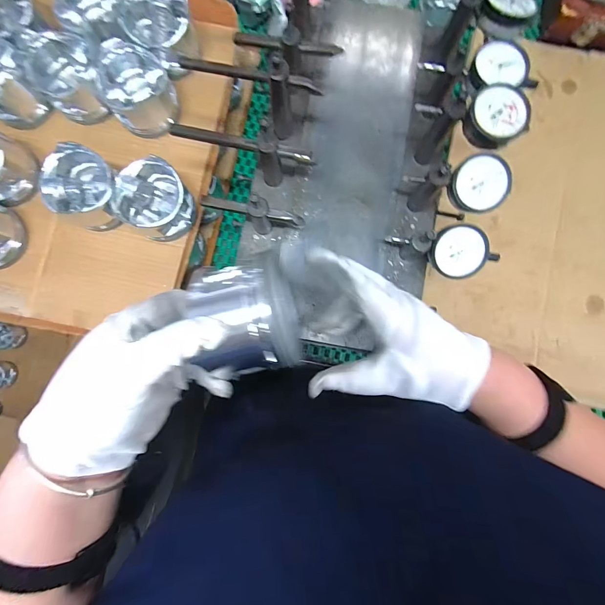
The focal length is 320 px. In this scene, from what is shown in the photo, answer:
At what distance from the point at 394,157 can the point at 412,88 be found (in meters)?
0.10

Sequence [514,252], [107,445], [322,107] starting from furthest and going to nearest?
[514,252], [322,107], [107,445]

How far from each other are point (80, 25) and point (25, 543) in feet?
1.85

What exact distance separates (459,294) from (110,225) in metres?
0.53

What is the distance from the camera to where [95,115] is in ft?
1.46

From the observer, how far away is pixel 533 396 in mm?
245

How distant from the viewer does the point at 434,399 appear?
9.19 inches

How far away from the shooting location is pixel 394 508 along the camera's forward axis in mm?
222

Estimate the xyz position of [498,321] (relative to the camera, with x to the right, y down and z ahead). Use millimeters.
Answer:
(317, 31, 515)

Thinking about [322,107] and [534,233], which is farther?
[534,233]

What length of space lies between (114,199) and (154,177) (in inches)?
2.40

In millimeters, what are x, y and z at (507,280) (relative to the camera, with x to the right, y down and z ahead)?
(333, -35, 516)

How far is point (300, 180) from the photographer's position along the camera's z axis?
37.6 centimetres

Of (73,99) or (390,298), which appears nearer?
(390,298)

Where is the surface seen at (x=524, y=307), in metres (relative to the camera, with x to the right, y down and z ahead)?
(0.358, 0.007, 0.513)

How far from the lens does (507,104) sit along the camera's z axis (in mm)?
296

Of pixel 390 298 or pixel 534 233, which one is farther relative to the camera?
pixel 534 233

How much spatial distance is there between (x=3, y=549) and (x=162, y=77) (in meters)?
0.48

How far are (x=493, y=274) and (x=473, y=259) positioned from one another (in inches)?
9.42

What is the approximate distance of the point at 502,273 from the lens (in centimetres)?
51.7

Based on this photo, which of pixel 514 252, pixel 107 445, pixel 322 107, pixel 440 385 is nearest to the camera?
pixel 107 445

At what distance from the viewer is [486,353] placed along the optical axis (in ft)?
0.78

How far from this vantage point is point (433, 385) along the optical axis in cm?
22.8
